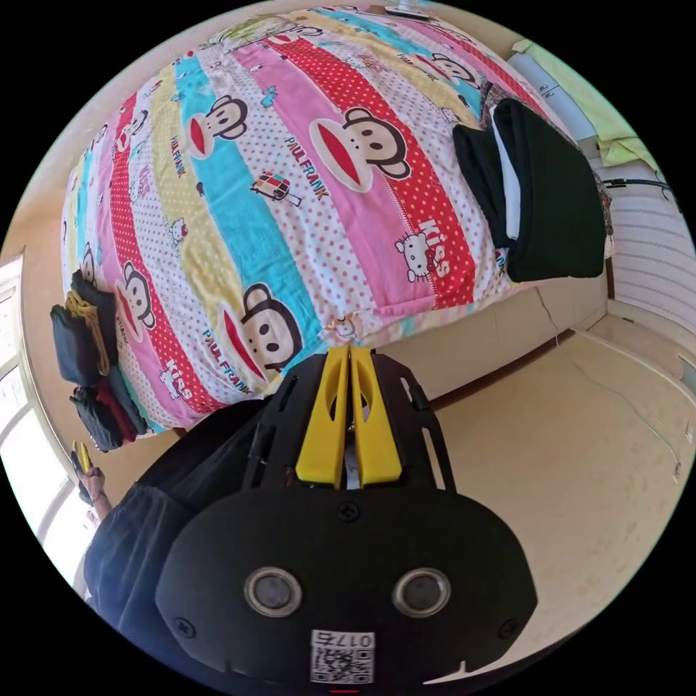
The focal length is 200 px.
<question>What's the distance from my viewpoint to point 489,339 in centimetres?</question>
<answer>96</answer>
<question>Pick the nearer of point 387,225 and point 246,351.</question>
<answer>point 387,225</answer>
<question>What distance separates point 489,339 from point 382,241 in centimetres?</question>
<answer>98</answer>
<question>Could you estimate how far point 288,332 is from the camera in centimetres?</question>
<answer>36</answer>
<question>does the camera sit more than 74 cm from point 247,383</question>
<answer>No</answer>
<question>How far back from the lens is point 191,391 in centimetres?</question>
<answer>40</answer>
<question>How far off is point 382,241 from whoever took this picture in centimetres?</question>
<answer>31</answer>
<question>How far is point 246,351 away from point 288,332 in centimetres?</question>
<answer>10</answer>
